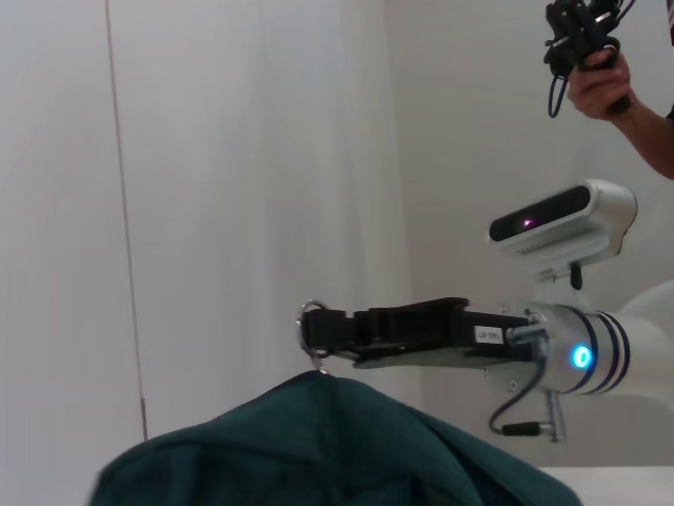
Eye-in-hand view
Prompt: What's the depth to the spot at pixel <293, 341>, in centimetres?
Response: 95.6 cm

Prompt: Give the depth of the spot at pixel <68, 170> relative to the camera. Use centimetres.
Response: 56.5 cm

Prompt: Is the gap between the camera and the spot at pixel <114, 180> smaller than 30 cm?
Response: No

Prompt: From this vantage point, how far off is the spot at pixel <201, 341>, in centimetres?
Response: 73.0 cm

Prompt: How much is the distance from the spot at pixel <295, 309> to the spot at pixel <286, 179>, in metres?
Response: 0.201 m

